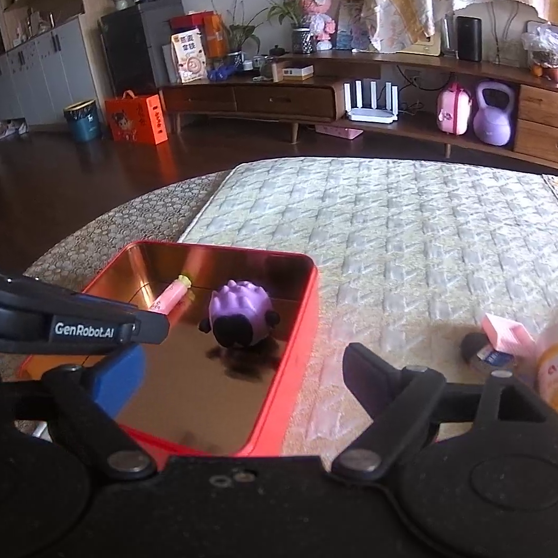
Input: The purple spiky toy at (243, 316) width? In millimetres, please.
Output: 54 millimetres
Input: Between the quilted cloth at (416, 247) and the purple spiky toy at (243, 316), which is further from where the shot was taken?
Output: the quilted cloth
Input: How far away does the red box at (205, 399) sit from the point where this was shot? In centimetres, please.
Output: 28.8 centimetres
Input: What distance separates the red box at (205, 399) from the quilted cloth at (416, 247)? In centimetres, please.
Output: 27.2 centimetres
